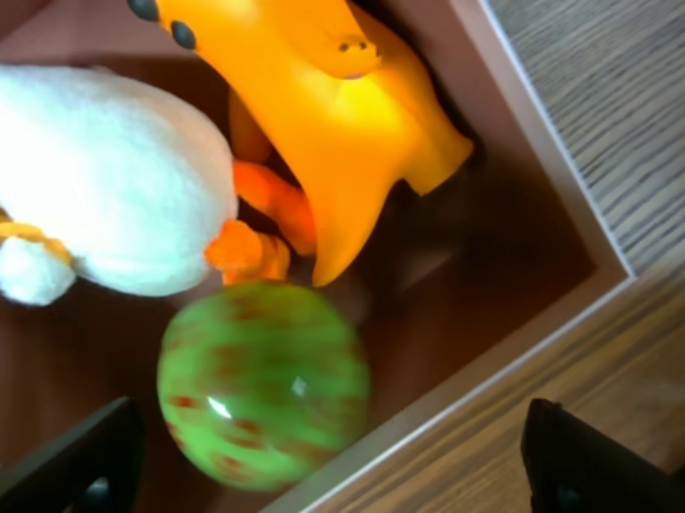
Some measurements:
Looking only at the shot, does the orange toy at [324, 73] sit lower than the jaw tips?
No.
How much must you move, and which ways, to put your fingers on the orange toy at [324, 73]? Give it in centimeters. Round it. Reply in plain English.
Shift 0 cm to the left, 6 cm up and 7 cm forward.
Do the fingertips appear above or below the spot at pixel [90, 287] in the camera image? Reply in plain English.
The fingertips appear below the spot at pixel [90, 287] in the camera image.
